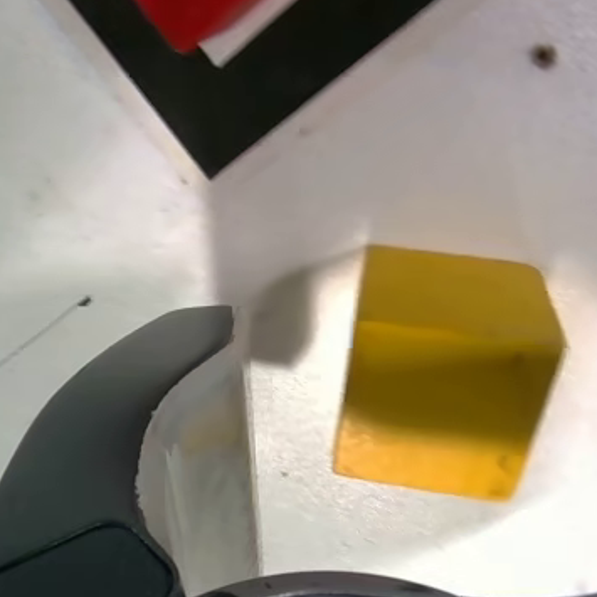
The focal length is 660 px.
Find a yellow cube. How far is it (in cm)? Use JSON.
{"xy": [443, 370], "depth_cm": 12.8}
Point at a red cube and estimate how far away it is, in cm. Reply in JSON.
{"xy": [207, 0], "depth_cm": 10.0}
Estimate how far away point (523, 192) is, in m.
0.143
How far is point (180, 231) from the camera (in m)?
0.167
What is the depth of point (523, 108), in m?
0.135
